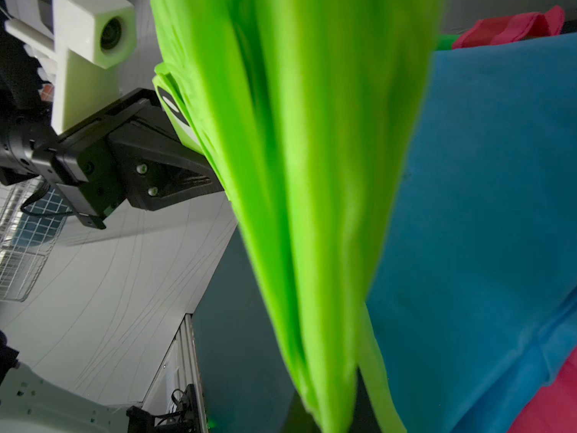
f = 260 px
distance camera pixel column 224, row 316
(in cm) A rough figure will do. approx. 58 cm
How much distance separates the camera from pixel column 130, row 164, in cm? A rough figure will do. approx. 19 cm
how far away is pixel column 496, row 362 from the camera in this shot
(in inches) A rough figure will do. approx. 5 in
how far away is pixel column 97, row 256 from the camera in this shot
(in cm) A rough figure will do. approx. 63 cm
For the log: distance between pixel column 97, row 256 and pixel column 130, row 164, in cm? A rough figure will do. approx. 56 cm
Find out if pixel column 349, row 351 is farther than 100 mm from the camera no
